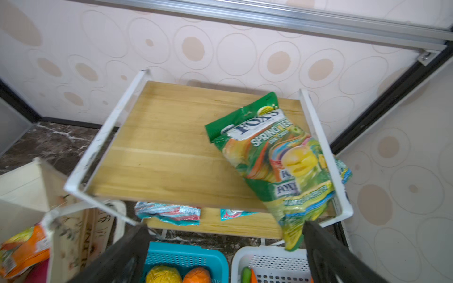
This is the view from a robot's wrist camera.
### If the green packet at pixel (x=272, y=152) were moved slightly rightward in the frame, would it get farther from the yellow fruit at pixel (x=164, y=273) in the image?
yes

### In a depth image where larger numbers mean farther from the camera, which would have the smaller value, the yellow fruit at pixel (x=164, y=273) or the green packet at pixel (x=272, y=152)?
the green packet

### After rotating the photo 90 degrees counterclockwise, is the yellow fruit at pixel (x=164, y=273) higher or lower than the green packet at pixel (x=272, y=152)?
lower

